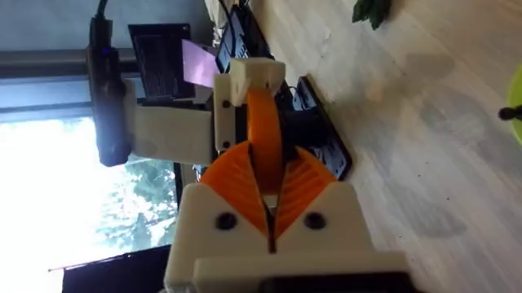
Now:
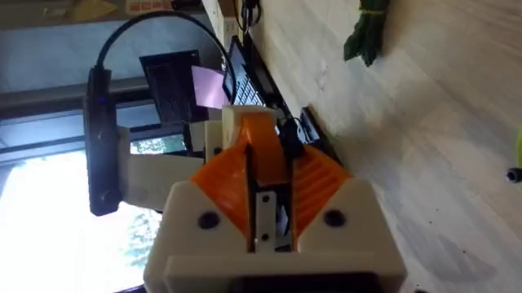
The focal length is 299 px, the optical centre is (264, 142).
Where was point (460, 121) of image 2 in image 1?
[458, 77]
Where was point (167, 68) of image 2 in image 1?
[157, 40]
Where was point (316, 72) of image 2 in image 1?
[319, 40]
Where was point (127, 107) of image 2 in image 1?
hidden
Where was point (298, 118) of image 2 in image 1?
[294, 87]
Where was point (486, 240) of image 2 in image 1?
[470, 185]
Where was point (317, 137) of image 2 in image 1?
[314, 105]
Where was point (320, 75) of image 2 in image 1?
[322, 43]
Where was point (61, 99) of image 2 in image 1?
[40, 64]
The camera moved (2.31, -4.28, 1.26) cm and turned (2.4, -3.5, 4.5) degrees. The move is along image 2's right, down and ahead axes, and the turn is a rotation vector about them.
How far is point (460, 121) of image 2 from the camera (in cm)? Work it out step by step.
In image 1: (458, 77)
Lens distortion: small
Corrected for the turn = (458, 77) rotated by (-2.4, 3.5, -4.5) degrees = (478, 71)
Disparity in y = 71 - 121 = -50 px
Pixels from centre = 71 - 142 = -71 px
Depth = (focal length * move down - pixels from centre * move ahead) / disparity = (299 * (-4.28) - (-71) * 1.26) / (-50) = (-1279.72 - (-89.46)) / (-50) = -1190.26 / (-50) = 23.8 cm
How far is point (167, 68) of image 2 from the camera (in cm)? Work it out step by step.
In image 1: (157, 40)
Lens distortion: small
Corrected for the turn = (157, 40) rotated by (-2.4, 3.5, -4.5) degrees = (171, 63)
Disparity in y = 63 - 68 = -5 px, too small to triangulate
Depth: about 215.5 cm
